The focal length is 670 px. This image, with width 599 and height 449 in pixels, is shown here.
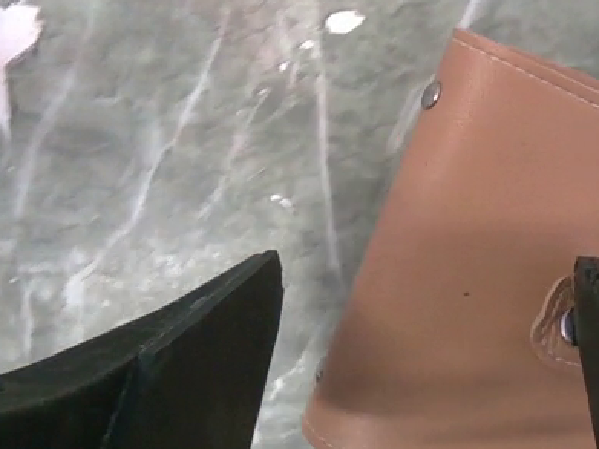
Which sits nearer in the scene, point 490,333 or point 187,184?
point 490,333

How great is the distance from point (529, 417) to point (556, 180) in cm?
5.6

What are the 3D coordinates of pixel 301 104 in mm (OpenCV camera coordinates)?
(1, -29, 164)

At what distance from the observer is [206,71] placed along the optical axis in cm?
16.7

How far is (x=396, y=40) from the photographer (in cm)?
15.4

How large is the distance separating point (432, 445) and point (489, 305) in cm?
3.7

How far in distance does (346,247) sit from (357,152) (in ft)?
0.080

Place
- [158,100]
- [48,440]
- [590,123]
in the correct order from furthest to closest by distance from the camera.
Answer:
1. [158,100]
2. [590,123]
3. [48,440]

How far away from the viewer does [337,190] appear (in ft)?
0.548

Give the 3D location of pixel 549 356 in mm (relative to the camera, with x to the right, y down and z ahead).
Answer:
(56, 30, 144)

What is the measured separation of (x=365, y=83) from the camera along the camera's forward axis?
159mm

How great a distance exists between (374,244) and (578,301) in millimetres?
48

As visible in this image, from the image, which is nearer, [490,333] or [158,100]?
[490,333]

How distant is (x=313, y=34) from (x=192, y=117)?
0.119ft

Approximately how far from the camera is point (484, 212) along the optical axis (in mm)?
139

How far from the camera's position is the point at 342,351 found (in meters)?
0.161

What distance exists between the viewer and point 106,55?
172 millimetres

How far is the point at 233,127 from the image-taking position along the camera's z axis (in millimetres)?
169

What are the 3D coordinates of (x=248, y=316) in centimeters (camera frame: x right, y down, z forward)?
(-0.9, 1.8, 13.5)

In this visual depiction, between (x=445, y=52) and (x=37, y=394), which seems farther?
(x=445, y=52)

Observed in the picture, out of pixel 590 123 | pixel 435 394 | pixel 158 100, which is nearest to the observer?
pixel 590 123

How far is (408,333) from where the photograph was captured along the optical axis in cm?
15.0
